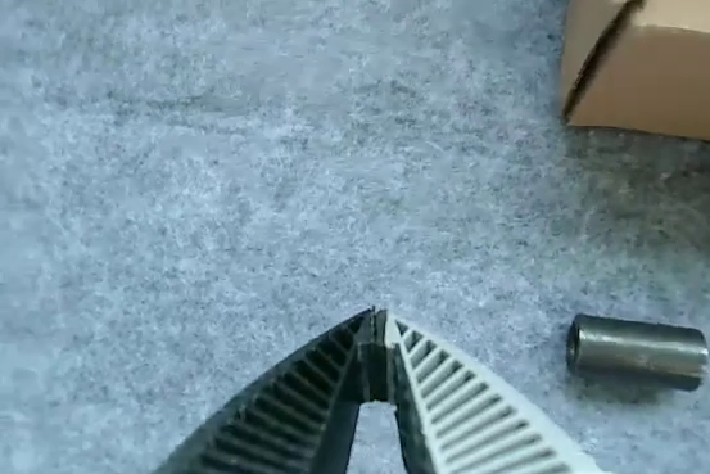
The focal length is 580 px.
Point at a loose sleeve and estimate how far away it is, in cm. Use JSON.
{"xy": [637, 351], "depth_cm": 15.5}
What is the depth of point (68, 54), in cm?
20.0
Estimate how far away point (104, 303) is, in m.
0.18
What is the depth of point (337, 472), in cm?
10.2
